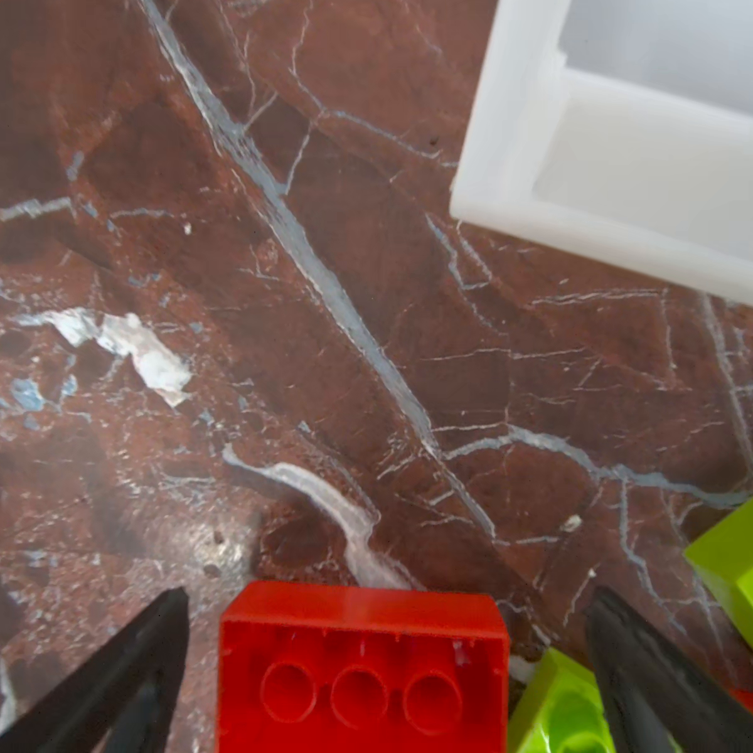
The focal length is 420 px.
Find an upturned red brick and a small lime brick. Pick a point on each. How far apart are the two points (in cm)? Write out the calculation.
Upturned red brick: pixel (363, 666), depth ≈ 9.5 cm
Small lime brick: pixel (557, 708), depth ≈ 10.1 cm
Gap in the image plane ≈ 4.8 cm
Depth gap = 10.1 - 9.5 = 0.6 cm
Straight-line distance = sqrt(gap in the image plane^2 + depth gap^2) = sqrt(4.8^2 + 0.6^2) = 4.8 cm
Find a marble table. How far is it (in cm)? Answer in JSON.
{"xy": [241, 293], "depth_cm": 12.1}
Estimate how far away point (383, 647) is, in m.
0.097
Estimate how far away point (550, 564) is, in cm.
11.3
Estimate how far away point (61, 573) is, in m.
0.120
